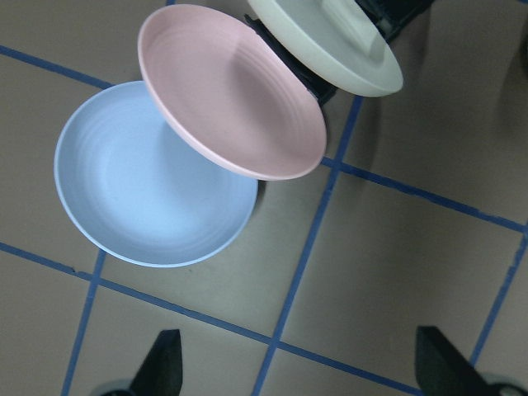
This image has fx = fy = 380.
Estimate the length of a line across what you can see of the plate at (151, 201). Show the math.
True span ≈ 19.6 cm
Edge pixels: (69, 120), (219, 250)
Span in pixels = √((219 - 69)² + (250 - 120)²) = 198 px
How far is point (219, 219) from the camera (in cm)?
42.0
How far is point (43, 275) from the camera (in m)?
0.491
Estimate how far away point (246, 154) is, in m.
0.348
